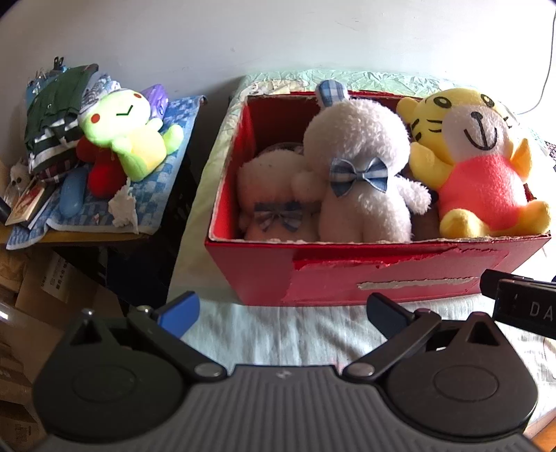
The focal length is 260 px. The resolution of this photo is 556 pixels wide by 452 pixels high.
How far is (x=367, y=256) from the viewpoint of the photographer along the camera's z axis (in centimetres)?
15.1

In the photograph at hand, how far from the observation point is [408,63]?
51.4 centimetres

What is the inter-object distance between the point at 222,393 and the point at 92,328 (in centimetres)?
6.0

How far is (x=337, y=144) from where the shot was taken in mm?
153

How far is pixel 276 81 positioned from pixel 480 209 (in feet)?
1.70

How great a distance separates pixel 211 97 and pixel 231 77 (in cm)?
8.6

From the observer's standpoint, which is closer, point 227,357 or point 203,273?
point 227,357

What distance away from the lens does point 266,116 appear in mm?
270

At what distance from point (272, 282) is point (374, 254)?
0.08m

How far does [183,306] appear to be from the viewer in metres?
0.11

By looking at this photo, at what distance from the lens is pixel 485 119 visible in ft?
0.52

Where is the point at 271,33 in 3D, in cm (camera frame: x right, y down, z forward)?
(-3.6, -47.0, 48.0)

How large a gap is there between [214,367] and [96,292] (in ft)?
4.62

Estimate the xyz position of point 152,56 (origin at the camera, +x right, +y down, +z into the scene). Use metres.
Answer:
(-0.358, -0.463, 0.499)

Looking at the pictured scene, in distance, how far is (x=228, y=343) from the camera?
23.5cm

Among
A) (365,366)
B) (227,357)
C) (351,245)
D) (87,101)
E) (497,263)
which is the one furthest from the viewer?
(87,101)

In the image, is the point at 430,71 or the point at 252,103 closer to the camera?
the point at 252,103

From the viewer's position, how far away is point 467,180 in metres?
0.17

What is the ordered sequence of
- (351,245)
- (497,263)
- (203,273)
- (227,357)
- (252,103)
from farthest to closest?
1. (203,273)
2. (252,103)
3. (227,357)
4. (497,263)
5. (351,245)

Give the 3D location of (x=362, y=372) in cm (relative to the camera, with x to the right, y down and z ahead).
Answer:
(2.0, 3.7, 5.9)

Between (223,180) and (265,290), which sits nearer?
(223,180)

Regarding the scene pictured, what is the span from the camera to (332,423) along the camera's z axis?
1.64 inches

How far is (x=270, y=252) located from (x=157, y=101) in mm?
518
